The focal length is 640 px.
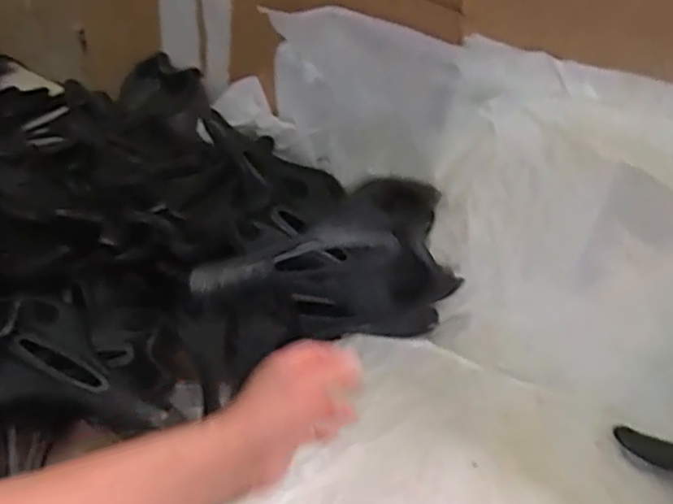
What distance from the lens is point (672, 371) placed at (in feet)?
2.286

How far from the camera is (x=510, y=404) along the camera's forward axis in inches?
27.13

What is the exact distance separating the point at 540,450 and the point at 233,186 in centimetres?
51.7

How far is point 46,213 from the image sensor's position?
2.795 ft

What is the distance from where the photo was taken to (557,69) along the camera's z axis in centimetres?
62.6

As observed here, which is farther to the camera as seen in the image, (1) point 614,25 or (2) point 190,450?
(1) point 614,25

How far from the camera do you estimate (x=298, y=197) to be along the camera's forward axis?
854mm

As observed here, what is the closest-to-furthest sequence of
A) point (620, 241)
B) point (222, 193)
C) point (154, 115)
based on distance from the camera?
1. point (620, 241)
2. point (222, 193)
3. point (154, 115)

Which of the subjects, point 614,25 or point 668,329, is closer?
point 614,25

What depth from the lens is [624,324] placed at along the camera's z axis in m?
0.699

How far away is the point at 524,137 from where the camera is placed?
0.668 meters

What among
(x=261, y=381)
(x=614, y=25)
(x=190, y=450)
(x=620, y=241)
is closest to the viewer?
(x=190, y=450)

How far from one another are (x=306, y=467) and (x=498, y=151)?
15.16 inches

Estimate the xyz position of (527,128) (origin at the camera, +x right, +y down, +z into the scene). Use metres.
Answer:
(0.197, -0.128, 0.662)

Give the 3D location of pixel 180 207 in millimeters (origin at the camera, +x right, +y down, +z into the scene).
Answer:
(-208, -59, 853)

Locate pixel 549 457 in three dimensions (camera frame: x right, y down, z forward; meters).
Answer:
(0.212, 0.204, 0.636)

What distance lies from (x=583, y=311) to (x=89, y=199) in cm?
64.8

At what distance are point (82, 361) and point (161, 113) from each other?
51.3 cm

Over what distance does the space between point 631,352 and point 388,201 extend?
1.053 feet

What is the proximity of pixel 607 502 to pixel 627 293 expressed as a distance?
0.730ft

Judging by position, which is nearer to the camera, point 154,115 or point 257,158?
point 257,158

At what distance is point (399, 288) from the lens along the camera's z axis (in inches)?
24.16

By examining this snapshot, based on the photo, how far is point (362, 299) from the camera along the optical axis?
0.638 metres
